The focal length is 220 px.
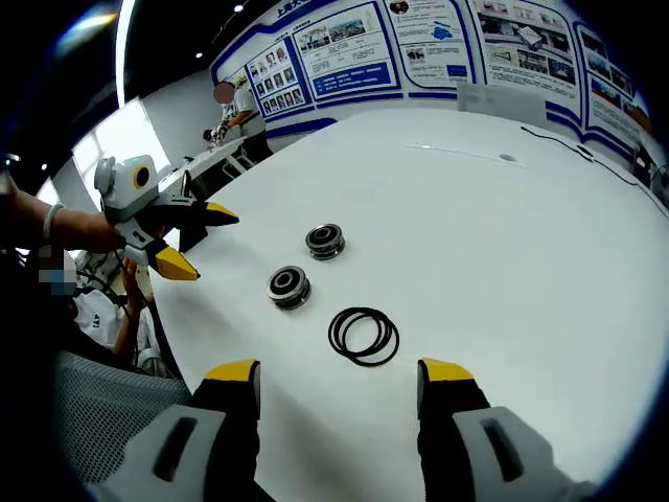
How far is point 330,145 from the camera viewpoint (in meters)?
0.576

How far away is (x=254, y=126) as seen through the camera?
6.245 ft

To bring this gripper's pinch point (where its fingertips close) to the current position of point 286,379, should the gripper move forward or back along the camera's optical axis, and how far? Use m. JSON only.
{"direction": "forward", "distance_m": 0.029}

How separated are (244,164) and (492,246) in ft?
7.409

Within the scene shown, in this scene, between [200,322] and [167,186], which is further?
[167,186]

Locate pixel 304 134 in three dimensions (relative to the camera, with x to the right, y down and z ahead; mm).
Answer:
(-482, -1767, 2772)

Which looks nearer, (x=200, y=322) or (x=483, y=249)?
(x=483, y=249)

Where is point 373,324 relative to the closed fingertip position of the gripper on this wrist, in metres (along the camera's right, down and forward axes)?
(0.025, -0.008, 0.048)

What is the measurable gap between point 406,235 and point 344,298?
0.101m

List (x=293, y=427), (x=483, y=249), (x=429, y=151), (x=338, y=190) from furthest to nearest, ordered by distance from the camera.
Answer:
(x=429, y=151) → (x=338, y=190) → (x=483, y=249) → (x=293, y=427)

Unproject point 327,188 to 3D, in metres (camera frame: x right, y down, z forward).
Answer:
(-0.019, -0.120, 0.368)

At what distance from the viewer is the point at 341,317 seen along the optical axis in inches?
7.31

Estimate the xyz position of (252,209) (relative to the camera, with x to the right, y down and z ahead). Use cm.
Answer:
(-16.4, -9.3, 39.2)

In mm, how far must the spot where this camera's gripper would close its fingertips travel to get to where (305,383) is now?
51

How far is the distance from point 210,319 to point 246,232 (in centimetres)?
16.1

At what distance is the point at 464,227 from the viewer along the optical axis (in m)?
0.223

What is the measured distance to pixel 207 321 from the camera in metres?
0.218

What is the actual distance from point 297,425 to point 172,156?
4.488m

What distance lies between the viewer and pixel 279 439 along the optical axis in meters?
0.118

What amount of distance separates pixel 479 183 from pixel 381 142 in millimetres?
305

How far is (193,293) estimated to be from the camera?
26.1cm

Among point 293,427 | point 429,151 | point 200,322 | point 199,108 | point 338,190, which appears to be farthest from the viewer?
point 199,108

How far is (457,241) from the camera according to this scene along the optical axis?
0.697ft

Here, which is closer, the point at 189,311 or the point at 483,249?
the point at 483,249

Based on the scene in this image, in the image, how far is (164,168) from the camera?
2.838 metres

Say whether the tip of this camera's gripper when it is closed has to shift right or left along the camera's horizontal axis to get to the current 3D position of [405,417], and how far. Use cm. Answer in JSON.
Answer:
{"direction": "right", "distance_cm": 4.0}

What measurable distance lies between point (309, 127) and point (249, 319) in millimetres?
3066
